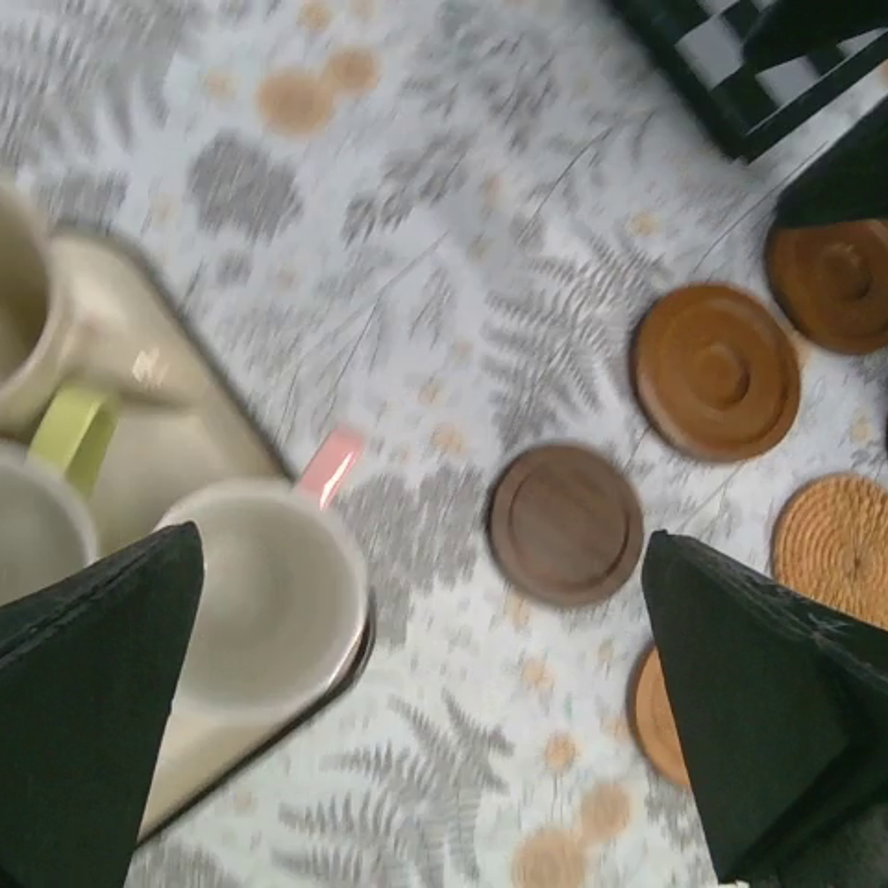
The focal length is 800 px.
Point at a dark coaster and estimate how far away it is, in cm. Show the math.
Location: (568, 507)
Endpoints: (566, 444), (566, 607)
Size in the image = 607 − 444 = 163 px
Physical size ≈ 8.8 cm
Distance from the camera = focal length × physical size ÷ size in the image = 800 × 8.8 ÷ 163 = 43.2 cm
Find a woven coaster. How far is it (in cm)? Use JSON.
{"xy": [851, 559], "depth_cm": 47.3}
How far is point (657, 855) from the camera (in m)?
0.419
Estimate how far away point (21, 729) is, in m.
0.083
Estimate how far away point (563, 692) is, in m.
0.421
